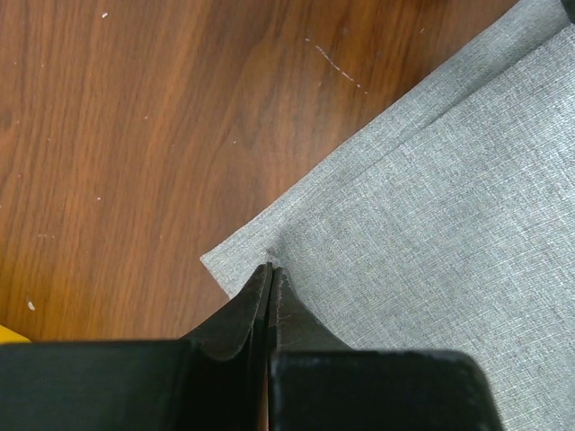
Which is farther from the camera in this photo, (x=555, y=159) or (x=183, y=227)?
(x=183, y=227)

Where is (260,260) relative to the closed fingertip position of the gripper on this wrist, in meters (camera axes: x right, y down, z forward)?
(-0.010, -0.002, 0.040)

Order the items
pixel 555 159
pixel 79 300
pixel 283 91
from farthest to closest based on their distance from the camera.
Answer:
pixel 79 300
pixel 283 91
pixel 555 159

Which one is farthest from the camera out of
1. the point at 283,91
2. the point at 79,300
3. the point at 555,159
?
the point at 79,300

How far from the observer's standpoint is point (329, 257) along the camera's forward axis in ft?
0.586

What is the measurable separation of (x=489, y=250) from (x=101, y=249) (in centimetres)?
21.5

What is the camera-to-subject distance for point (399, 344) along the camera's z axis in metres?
0.171

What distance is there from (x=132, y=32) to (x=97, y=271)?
14.6 cm

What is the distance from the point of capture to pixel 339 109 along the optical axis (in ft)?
0.597

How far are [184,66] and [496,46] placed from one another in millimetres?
159

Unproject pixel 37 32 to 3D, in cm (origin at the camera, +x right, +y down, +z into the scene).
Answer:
(-16.2, -11.7, 21.9)

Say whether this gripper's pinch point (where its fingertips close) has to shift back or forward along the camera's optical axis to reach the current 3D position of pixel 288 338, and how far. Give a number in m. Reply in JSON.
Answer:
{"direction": "back", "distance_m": 0.071}

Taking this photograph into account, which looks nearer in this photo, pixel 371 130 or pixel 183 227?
pixel 371 130

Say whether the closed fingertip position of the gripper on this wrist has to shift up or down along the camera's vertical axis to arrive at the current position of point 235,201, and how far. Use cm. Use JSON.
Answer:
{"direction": "up", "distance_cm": 3.4}

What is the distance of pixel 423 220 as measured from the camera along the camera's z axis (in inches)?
6.55

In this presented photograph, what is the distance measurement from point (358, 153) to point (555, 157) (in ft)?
0.275

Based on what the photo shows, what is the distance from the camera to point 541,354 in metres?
0.155

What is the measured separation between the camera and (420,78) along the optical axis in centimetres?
17.3

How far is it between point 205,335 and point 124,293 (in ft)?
0.519

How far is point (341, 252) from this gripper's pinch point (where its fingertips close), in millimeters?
44

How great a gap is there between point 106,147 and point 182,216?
66 mm

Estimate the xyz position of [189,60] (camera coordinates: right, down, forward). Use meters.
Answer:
(-0.059, -0.090, 0.198)

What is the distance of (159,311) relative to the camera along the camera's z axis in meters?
0.208

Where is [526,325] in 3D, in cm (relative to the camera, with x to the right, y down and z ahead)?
(10.6, 4.9, 15.7)

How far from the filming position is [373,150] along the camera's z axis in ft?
0.554

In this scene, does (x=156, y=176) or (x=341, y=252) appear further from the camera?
(x=156, y=176)

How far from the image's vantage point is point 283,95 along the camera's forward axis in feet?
0.616
